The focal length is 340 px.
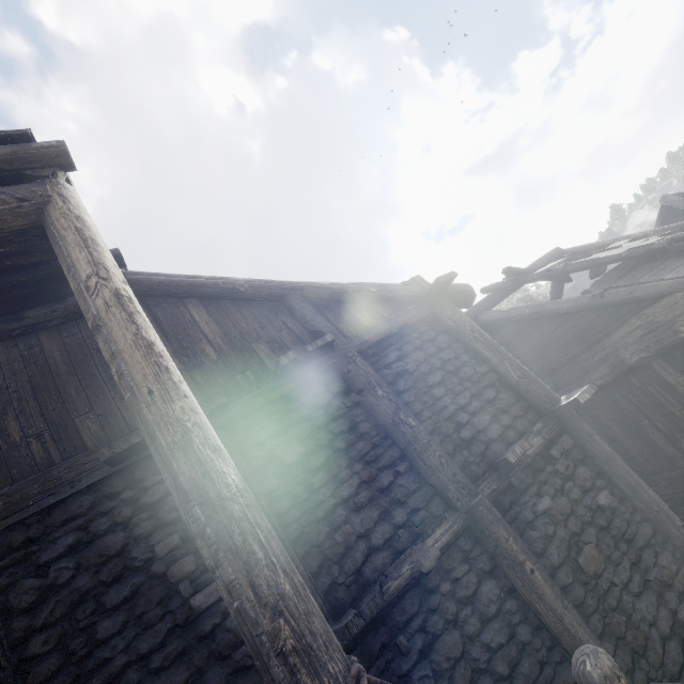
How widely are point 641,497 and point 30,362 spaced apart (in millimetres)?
8977

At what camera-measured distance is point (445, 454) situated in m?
4.89

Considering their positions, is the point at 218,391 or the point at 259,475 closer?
the point at 259,475

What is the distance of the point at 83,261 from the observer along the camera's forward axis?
9.93 ft

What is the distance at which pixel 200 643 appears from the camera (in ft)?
11.3

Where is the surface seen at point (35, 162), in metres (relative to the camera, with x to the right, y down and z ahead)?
(-3.09, -1.81, 3.45)

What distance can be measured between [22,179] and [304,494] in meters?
4.72

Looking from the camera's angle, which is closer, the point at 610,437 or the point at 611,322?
the point at 611,322

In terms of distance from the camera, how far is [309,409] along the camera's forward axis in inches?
200

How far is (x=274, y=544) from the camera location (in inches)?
85.3

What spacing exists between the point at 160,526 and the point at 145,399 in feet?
7.58

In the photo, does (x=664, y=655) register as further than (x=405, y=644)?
Yes

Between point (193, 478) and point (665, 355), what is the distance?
28.5ft

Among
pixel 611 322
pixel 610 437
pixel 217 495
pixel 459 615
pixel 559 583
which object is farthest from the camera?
pixel 610 437

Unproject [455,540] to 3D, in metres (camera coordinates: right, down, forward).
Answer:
(1.45, 2.53, 4.37)

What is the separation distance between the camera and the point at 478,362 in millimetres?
6156

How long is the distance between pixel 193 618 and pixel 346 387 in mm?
3252

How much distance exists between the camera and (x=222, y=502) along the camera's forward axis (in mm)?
2189

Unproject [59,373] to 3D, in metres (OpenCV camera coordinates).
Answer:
(-3.81, 0.42, 4.61)

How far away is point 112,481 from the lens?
13.3 ft

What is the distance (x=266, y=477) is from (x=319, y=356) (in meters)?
1.90

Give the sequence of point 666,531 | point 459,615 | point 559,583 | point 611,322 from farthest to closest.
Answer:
1. point 611,322
2. point 666,531
3. point 559,583
4. point 459,615

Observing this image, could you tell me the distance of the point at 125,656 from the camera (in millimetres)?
3283
